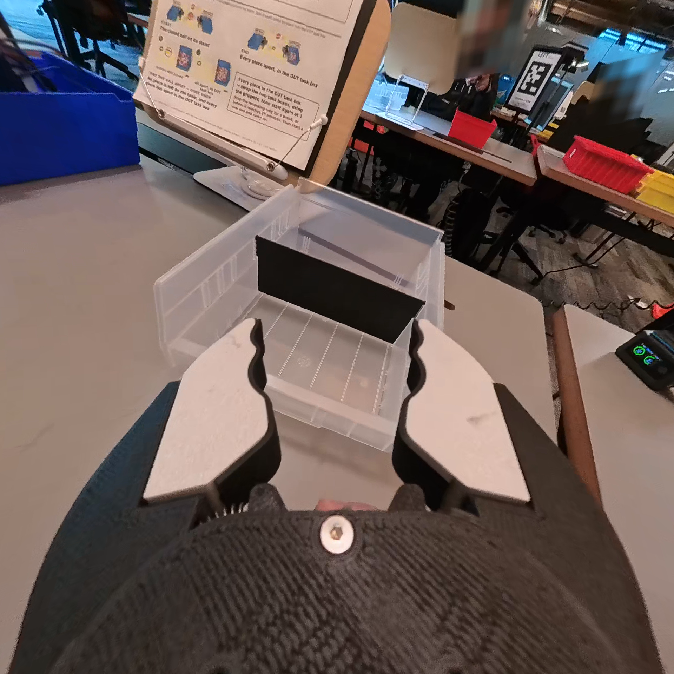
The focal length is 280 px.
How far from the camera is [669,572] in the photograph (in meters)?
0.239

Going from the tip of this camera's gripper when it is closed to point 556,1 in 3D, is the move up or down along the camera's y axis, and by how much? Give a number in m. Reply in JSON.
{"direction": "up", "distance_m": 5.310}

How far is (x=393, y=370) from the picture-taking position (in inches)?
12.49

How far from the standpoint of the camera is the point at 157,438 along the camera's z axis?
0.071m

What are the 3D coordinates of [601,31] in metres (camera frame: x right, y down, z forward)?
(4.127, -4.779, 4.417)

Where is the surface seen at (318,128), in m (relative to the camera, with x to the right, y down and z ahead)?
(-0.024, -0.274, 0.371)

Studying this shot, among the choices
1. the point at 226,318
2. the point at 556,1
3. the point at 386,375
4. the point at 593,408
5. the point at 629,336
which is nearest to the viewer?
the point at 226,318

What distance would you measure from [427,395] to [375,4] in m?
0.473

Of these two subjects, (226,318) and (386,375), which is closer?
(226,318)

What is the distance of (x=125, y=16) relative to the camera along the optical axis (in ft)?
9.040

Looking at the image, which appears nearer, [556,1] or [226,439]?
[226,439]

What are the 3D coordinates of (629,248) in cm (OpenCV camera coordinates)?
(364.4, -109.9, 352.1)

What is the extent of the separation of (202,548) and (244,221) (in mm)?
283

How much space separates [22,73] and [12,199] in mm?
170

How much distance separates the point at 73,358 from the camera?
0.250 m

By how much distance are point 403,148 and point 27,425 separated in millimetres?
1731

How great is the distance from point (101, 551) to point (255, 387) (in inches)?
1.84

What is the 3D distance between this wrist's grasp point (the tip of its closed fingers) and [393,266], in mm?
317

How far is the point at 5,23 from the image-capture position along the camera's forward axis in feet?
1.139

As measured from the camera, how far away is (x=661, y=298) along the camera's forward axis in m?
2.688

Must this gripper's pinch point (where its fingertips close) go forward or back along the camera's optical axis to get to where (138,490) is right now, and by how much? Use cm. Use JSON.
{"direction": "back", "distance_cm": 8.4}

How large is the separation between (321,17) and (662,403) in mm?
674

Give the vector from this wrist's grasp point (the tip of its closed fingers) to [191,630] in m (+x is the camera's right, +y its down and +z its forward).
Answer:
(-0.021, 0.049, -0.105)

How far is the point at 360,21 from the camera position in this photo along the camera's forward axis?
1.104 feet

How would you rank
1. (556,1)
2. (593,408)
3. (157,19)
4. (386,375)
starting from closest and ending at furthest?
(386,375) < (593,408) < (157,19) < (556,1)

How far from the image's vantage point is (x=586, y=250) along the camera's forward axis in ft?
10.056

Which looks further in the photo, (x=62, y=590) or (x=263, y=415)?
(x=263, y=415)
